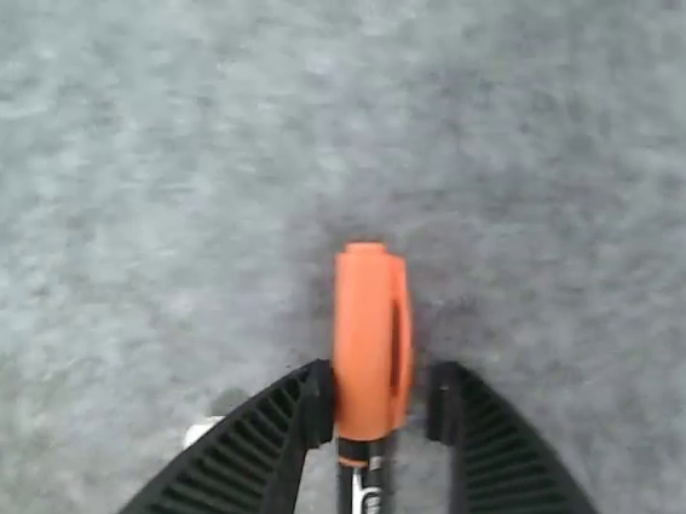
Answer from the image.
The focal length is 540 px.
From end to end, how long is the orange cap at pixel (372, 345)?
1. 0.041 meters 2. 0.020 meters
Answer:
1. 0.041 meters
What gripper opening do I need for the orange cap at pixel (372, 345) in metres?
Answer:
0.017 meters.
